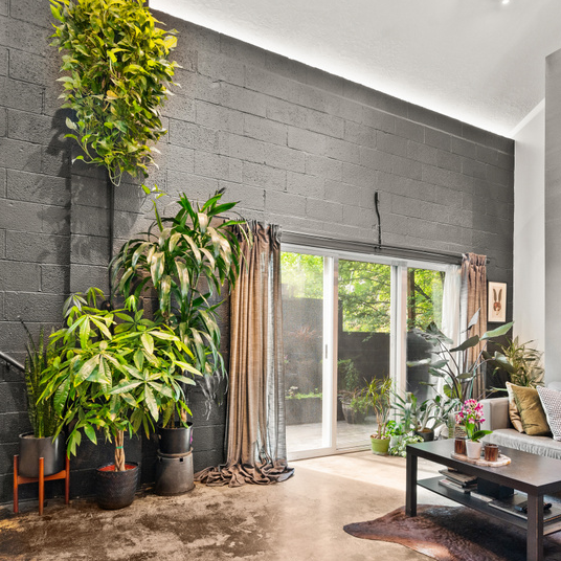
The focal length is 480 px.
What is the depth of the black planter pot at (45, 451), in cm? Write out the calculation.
Endpoints: (18, 454), (65, 454)
Actual size ≈ 27.8 cm
Apparent size = 65 − 18 = 47 px
Depth = focal length × actual size ÷ apparent size = 480 × 27.8 ÷ 47 = 283.9 cm
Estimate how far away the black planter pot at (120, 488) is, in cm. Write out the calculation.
Endpoints: (114, 464), (114, 509)
Actual size ≈ 27.8 cm
Apparent size = 509 − 464 = 45 px
Depth = focal length × actual size ÷ apparent size = 480 × 27.8 ÷ 45 = 296.5 cm
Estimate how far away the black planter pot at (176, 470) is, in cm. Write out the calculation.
Endpoints: (174, 453), (174, 495)
Actual size ≈ 28.1 cm
Apparent size = 495 − 453 = 42 px
Depth = focal length × actual size ÷ apparent size = 480 × 28.1 ÷ 42 = 321.1 cm
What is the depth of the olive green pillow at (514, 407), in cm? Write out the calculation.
Endpoints: (511, 383), (517, 431)
Actual size ≈ 38.0 cm
Apparent size = √((517 − 511)² + (431 − 383)²) = 48 px
Depth = focal length × actual size ÷ apparent size = 480 × 38.0 ÷ 48 = 380.0 cm
